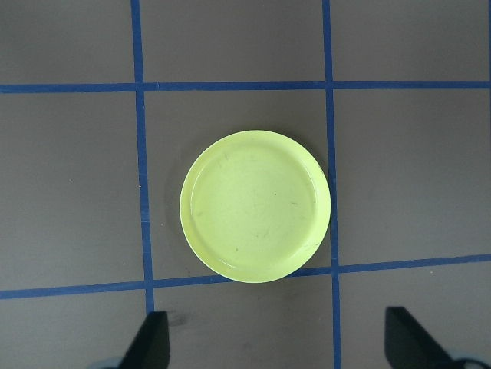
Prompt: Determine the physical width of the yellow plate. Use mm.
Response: Best guess: 186 millimeters.

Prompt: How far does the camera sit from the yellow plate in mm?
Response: It's about 444 millimeters away.

